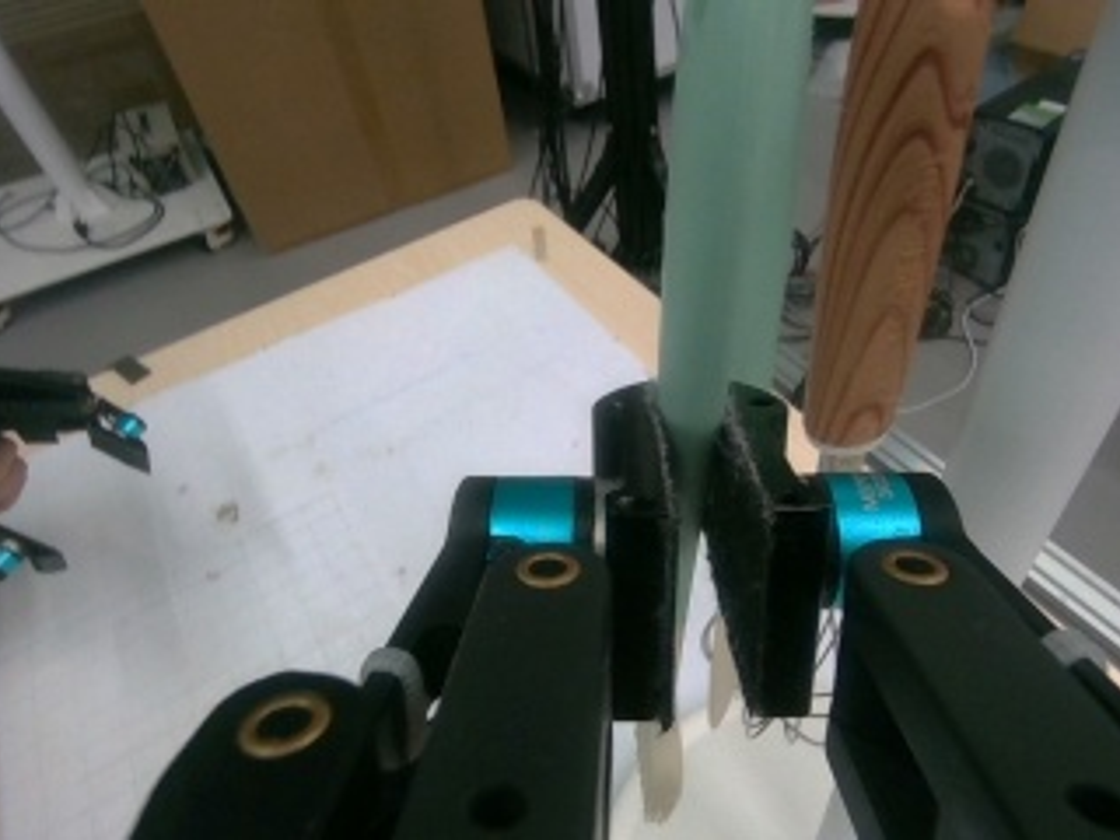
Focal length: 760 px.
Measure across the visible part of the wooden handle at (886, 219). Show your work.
Real size ≈ 2.0 cm
Edges: (830, 210), (944, 230)
Size in the image = √((944 − 830)² + (230 − 210)²) = 116 px
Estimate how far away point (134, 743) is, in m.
0.449
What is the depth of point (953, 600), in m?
0.065
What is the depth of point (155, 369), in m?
0.713
